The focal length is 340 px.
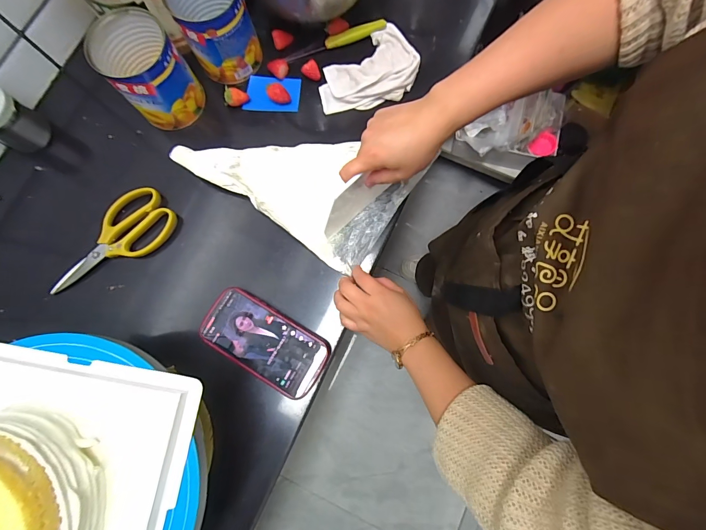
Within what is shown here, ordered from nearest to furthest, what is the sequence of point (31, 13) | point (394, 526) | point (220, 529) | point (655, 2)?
point (655, 2)
point (220, 529)
point (31, 13)
point (394, 526)

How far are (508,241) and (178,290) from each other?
1176mm

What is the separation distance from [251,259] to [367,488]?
37.01 inches

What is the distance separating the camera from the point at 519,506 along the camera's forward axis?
0.251 metres

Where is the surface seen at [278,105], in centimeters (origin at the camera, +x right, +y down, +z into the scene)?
(-11.5, -24.8, 53.1)

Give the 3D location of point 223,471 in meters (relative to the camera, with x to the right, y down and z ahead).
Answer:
(-0.165, 0.262, 0.435)

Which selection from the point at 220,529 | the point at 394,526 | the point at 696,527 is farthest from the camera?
the point at 394,526

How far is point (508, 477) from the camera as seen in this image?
0.899 ft

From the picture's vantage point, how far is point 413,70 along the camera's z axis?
1.685ft

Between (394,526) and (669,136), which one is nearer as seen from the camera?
(669,136)

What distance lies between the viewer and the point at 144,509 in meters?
0.310

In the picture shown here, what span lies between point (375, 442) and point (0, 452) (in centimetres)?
107.9

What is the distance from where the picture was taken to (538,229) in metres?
0.268

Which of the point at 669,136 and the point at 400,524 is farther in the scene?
the point at 400,524

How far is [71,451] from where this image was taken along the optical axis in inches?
11.18

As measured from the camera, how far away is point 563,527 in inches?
8.65

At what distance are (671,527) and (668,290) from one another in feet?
0.329

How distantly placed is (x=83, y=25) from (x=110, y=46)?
0.589ft

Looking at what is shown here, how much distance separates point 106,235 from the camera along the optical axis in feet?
1.602

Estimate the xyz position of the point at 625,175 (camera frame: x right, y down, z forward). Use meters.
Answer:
(0.161, -0.053, 0.202)

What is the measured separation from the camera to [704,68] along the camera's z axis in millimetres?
176

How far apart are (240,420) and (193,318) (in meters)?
0.924
